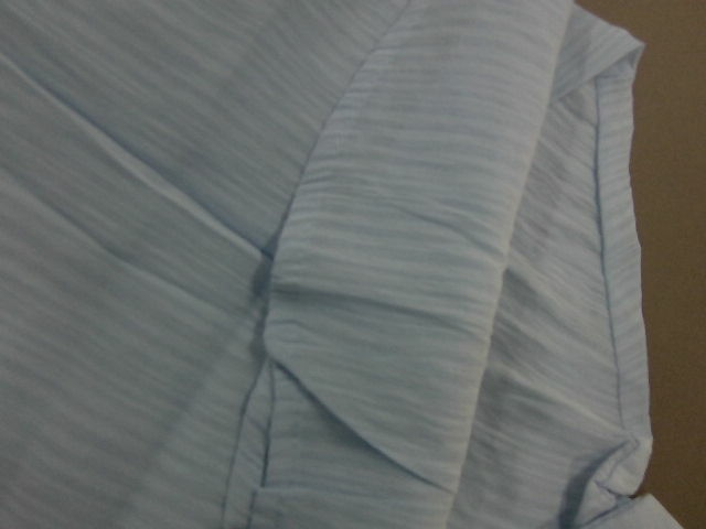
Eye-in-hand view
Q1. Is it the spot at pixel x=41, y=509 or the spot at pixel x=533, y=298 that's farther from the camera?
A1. The spot at pixel x=533, y=298.

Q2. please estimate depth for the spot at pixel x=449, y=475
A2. Approx. 0.147 meters.

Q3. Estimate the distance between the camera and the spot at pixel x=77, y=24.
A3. Approx. 0.149 meters.

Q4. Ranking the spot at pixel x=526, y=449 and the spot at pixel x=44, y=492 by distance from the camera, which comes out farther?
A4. The spot at pixel x=526, y=449.

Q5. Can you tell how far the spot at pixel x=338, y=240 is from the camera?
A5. Approx. 0.159 meters.

